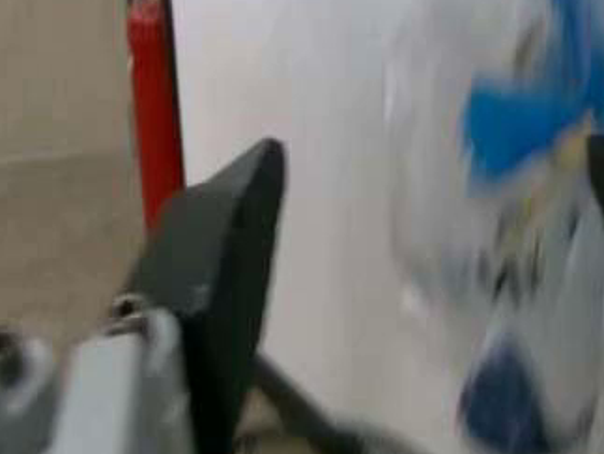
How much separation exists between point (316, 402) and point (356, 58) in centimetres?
35.4

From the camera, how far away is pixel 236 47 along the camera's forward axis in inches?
33.48

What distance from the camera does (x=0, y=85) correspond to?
2009 mm

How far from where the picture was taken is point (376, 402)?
2.268ft

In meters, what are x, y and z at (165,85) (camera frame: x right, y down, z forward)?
(-0.235, -0.188, 1.089)

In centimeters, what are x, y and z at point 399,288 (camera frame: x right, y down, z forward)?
(10.2, 4.7, 62.6)

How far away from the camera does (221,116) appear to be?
36.21 inches

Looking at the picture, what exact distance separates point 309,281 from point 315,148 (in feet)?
0.439

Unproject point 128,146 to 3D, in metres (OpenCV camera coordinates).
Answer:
(-0.595, -0.214, 2.189)

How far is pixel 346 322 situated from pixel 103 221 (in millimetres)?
1041

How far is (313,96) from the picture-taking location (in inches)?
27.78

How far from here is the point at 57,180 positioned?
1.896 m

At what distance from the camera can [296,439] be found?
0.863 m

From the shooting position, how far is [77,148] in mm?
2133

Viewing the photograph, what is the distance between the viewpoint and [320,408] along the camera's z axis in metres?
0.801

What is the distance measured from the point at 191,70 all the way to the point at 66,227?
0.739 m
